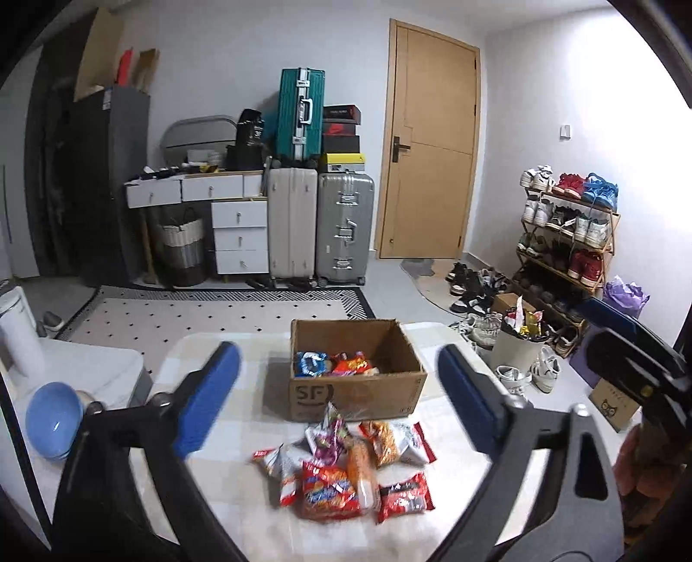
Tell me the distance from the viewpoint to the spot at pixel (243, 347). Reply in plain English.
Seen from the camera, the spot at pixel (243, 347) lies at a depth of 0.642 meters.
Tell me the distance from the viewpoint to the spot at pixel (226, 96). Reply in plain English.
Seen from the camera, the spot at pixel (226, 96) lies at a depth of 1.844 meters.
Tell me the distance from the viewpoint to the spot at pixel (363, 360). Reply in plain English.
Seen from the camera, the spot at pixel (363, 360) lies at a depth of 0.578 meters.
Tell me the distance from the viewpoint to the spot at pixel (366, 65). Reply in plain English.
Seen from the camera, the spot at pixel (366, 65) lies at a depth of 2.016 meters.
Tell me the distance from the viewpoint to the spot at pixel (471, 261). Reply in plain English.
Seen from the camera, the spot at pixel (471, 261) lies at a depth of 2.939 meters.
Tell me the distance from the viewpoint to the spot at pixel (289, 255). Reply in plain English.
Seen from the camera, the spot at pixel (289, 255) lies at a depth of 2.045 meters.
